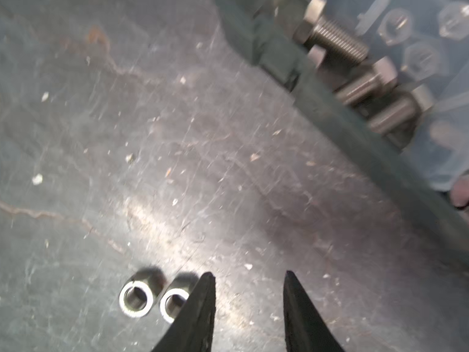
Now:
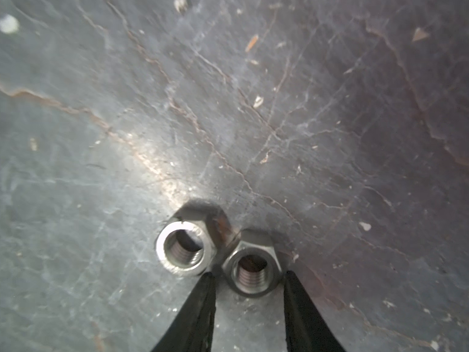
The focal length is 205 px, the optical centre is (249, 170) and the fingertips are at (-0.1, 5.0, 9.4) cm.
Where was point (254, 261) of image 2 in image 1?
[180, 299]
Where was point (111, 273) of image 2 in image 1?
[92, 322]
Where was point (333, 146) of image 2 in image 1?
[220, 221]
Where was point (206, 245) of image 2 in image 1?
[149, 296]
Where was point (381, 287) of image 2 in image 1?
[269, 307]
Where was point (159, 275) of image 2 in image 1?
[124, 319]
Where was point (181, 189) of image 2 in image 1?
[135, 258]
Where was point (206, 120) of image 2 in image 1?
[146, 216]
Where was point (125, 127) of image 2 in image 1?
[101, 226]
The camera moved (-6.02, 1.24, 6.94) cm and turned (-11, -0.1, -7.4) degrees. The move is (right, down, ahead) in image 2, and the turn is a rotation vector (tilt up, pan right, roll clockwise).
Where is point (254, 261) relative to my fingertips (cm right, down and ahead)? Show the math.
In image 1: (180, 299)
Lens distortion: small
Without the rotation = (180, 299) rotated by (11, 0.1, 7.4) degrees = (174, 241)
Disparity in x = 174 − 254 = -80 px
Pixels from centre = 174 − 249 = -75 px
Depth = (focal length × move right − pixels from centre × move ahead) / disparity = (205 × (-6.02) − (-75) × 6.94) / (-80) = (-1234.1 − (-520.5)) / (-80) = -713.6 / (-80) = 8.9 cm
Right of the camera ≈ 0.2 cm
Down from the camera ≈ 3.7 cm
Offset = (right, down, depth) − fingertips = (0.2, 3.7, 8.9) − (-0.1, 5.0, 9.4) = (0.3, -1.3, -0.5) cm
Is that point where the fingertips would close? maybe
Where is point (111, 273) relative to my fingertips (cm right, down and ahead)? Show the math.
In image 1: (92, 322)
Lens distortion: small, but non-square pixels can throw off triangulation
Depth by eye ≈ 10.1 cm
Right of the camera ≈ -6.8 cm
Down from the camera ≈ 4.8 cm
Offset = (right, down, depth) − fingertips = (-6.8, 4.8, 10.1) − (-0.1, 5.0, 9.4) = (-6.7, -0.2, 0.7) cm
Is that point where the fingertips would close? no
